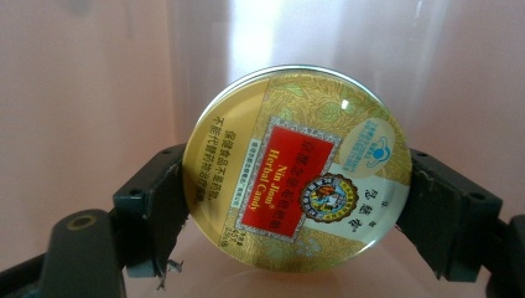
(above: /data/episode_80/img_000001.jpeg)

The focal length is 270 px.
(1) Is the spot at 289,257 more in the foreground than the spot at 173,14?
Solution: Yes
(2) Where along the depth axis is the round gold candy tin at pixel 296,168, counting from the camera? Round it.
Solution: About 8 cm
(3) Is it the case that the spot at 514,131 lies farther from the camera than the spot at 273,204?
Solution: Yes
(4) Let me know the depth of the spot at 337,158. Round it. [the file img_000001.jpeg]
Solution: About 8 cm
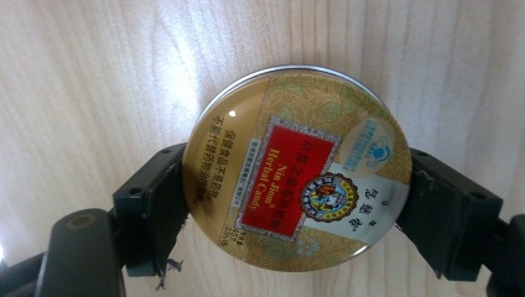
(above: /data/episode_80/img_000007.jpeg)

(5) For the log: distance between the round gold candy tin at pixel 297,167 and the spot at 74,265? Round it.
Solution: About 5 cm
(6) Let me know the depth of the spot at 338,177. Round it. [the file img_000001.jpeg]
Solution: About 8 cm
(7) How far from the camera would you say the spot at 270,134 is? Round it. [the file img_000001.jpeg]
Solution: About 8 cm
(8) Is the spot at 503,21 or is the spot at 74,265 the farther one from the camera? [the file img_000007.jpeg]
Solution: The spot at 503,21
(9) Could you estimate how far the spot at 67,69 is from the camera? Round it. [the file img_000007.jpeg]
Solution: About 10 cm
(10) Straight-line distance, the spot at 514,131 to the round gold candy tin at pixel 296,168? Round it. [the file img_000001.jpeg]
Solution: About 15 cm
